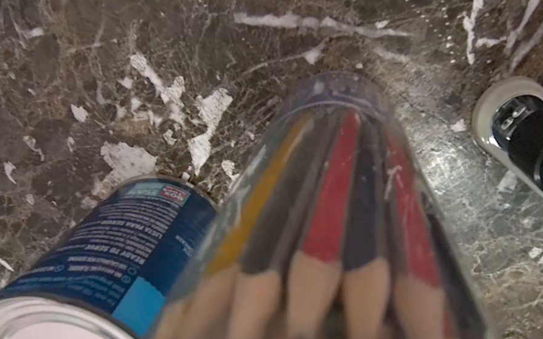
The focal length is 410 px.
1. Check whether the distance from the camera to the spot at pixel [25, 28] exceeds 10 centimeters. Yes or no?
Yes.
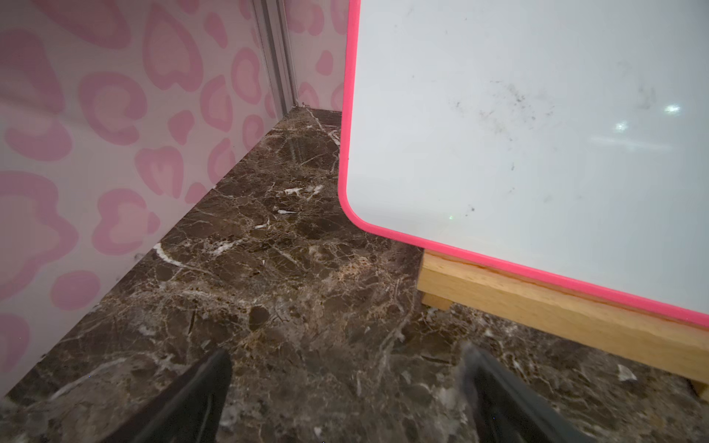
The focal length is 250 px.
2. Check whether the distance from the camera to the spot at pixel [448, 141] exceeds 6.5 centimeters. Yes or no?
Yes.
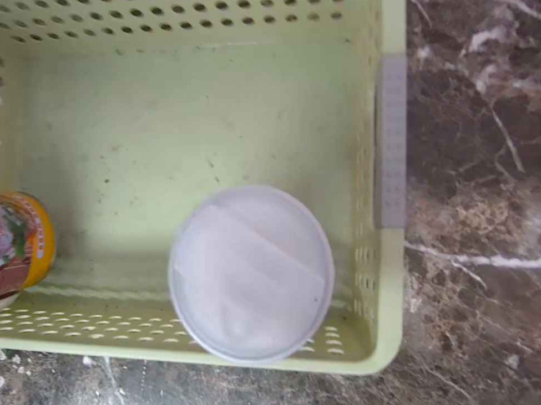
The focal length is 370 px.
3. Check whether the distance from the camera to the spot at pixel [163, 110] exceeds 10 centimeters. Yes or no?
Yes.
